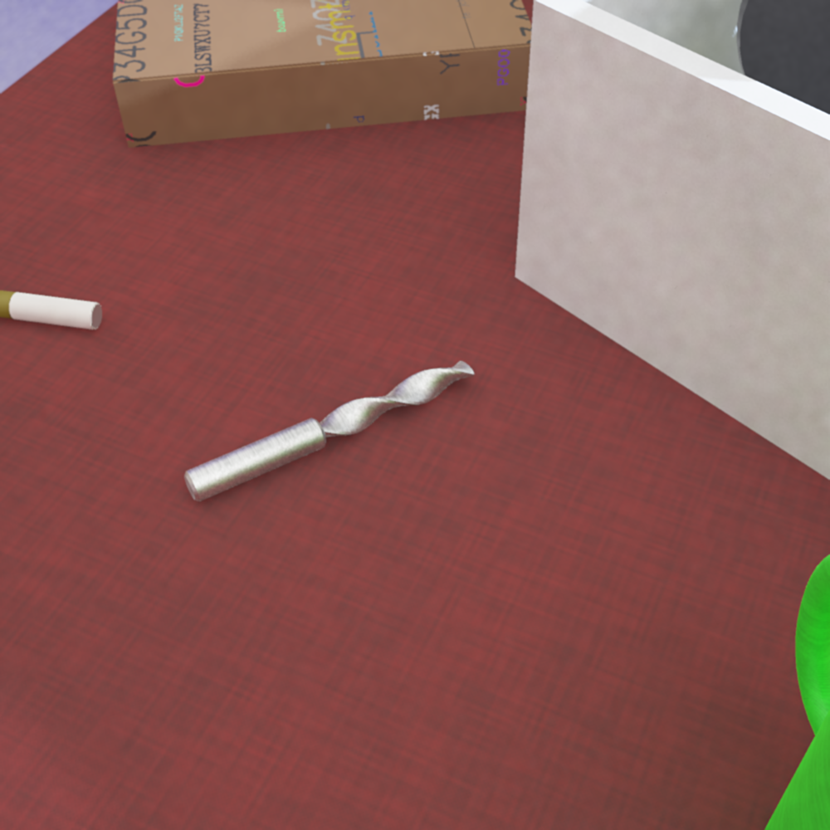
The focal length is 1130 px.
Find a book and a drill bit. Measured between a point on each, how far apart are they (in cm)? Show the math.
Book: pixel (313, 65), depth ≈ 50.9 cm
Drill bit: pixel (314, 433), depth ≈ 39.3 cm
Difference in the image plane ≈ 16.4 cm
Depth difference = 50.9 − 39.3 = 11.6 cm
Total distance = √(difference in the image plane² + depth difference²) = √(16.4² + 11.6²) = 20.1 cm
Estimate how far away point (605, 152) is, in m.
0.385
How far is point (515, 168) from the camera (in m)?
0.511
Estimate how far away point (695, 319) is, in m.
0.396
